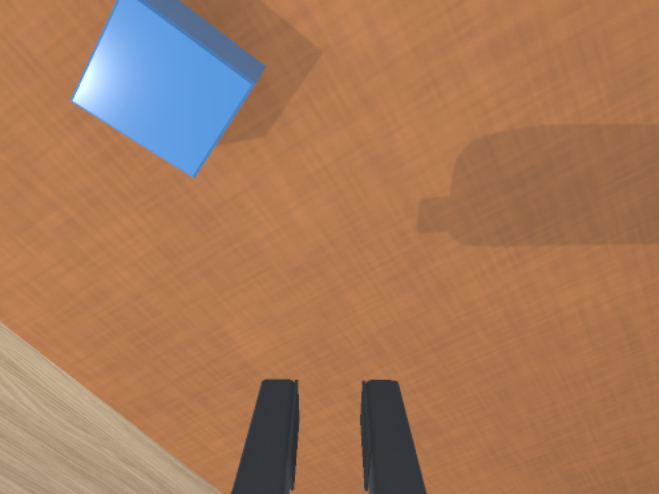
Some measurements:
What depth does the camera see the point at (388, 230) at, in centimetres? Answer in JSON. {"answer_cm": 19.9}
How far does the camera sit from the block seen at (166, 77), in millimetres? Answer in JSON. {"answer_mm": 130}
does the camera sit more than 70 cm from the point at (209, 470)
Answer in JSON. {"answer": false}
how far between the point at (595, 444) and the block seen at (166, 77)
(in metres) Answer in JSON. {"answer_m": 0.319}
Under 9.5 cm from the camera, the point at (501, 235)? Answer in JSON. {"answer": false}
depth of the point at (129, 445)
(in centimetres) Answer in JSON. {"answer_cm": 141.9}
